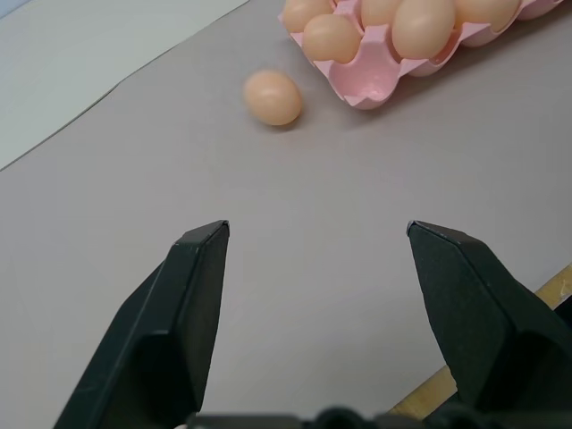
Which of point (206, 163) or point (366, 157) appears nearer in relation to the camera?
point (366, 157)

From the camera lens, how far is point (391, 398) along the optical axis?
0.163 meters

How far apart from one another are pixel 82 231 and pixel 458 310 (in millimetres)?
284

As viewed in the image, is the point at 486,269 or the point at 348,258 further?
the point at 348,258

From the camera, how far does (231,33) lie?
357 mm

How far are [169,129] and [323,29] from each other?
0.505 ft

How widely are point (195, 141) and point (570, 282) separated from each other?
0.876 ft

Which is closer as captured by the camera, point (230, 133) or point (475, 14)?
point (475, 14)

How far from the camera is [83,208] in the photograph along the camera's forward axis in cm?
29.2

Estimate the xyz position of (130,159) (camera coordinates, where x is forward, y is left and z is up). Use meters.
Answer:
(0.306, 0.136, 0.050)

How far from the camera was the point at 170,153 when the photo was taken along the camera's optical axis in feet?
0.967

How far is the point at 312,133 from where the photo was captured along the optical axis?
0.264 metres

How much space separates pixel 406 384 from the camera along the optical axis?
164 millimetres

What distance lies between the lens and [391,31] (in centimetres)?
25.1

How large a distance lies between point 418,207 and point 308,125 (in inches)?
4.14

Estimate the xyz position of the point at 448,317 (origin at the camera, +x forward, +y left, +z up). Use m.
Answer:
(0.080, -0.037, -0.023)

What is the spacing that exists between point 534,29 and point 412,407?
0.275 metres

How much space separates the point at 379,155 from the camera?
0.788 ft

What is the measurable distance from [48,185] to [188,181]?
0.151m

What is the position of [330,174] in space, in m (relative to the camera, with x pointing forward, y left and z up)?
(0.242, -0.031, 0.028)

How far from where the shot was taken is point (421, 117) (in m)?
0.246

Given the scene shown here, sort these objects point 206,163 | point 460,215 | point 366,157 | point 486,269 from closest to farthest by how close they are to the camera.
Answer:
point 486,269
point 460,215
point 366,157
point 206,163

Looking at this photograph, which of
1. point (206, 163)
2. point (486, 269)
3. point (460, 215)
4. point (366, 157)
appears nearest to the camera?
point (486, 269)
